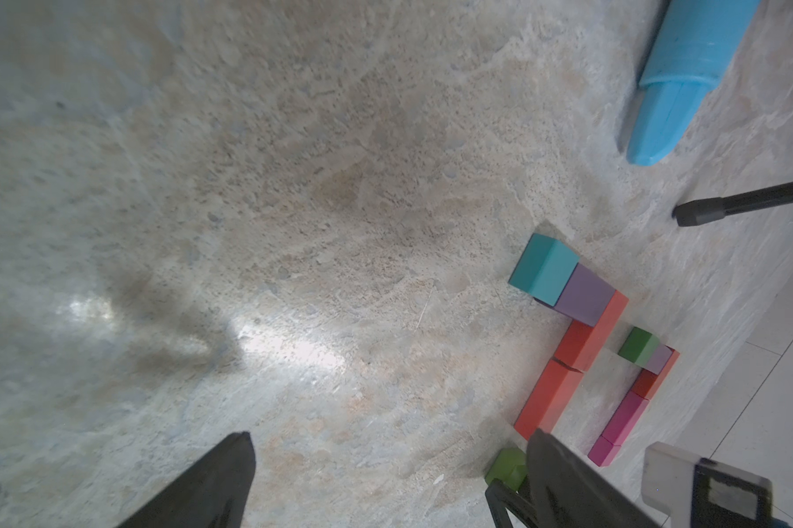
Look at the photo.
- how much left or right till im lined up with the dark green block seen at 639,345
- 22.7 cm to the right.
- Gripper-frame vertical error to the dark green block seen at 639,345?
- 8.8 cm down.
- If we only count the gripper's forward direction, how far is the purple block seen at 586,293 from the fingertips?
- Roughly 9.6 cm.
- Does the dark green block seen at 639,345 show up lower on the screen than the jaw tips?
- No.
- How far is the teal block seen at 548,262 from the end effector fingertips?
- Roughly 11.6 cm.
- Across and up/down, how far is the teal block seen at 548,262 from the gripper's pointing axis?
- 8.2 cm to the right, 2.4 cm up.
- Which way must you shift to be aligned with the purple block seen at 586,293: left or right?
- Right.
